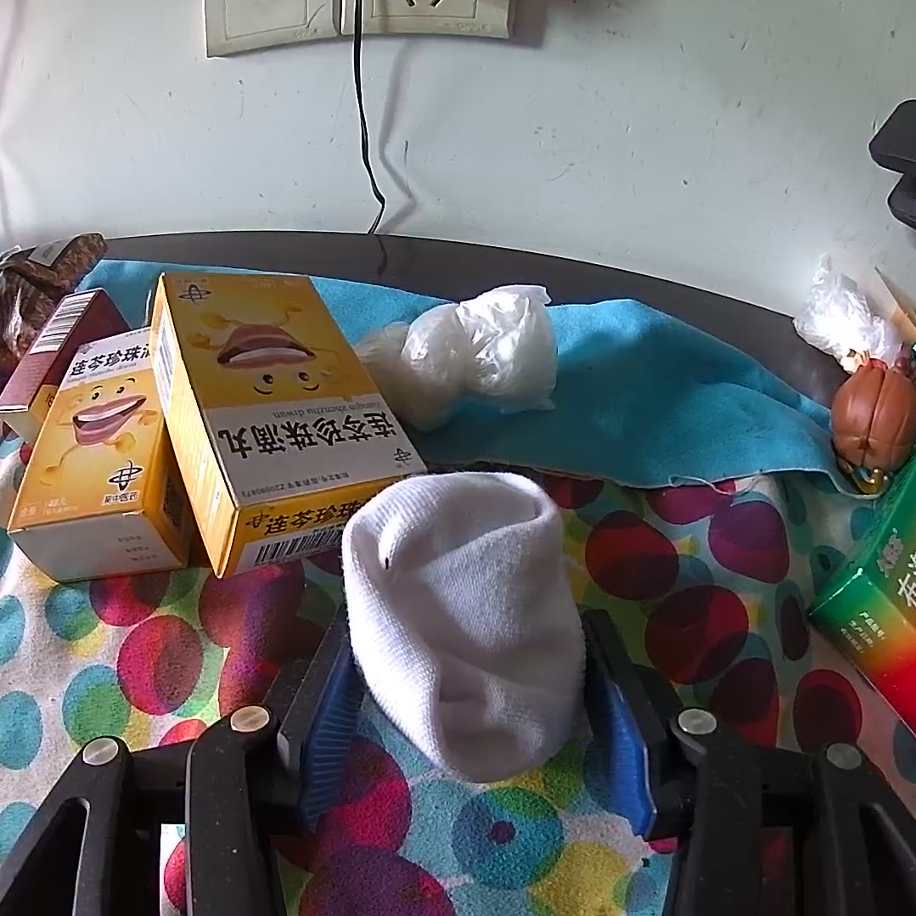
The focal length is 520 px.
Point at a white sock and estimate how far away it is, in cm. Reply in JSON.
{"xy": [464, 618], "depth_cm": 8.3}
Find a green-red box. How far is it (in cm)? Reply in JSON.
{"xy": [912, 599], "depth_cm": 10.0}
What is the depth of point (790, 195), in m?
0.20
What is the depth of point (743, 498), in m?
0.14
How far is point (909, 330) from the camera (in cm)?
21.3
